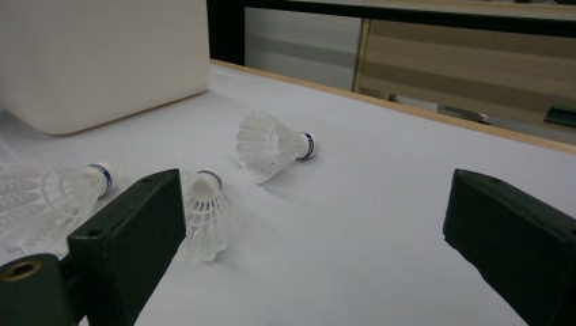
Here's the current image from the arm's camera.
What's the camera's distance to the point at column 232, row 241?
=> Around 204 mm.
Measure how far the point at column 105, row 61 and the point at column 518, row 88 are from each other.
=> Around 1414 mm.
Distance of the point at column 421, row 294 from the lens?
=> Around 174 mm.
Hey, which is nearer the camera, the point at column 321, row 284 or the point at column 105, row 61?
=> The point at column 321, row 284.
What is the depth value of the point at column 438, row 40?
=> Around 1260 mm.
Range to the point at column 518, row 88?
=> Around 1167 mm.
Find the distance between the point at column 45, row 154 and the camera.
=> Around 294 mm.
Give the 3D distance separating the point at column 232, row 241 and the point at column 438, row 40.
=> Around 1386 mm.
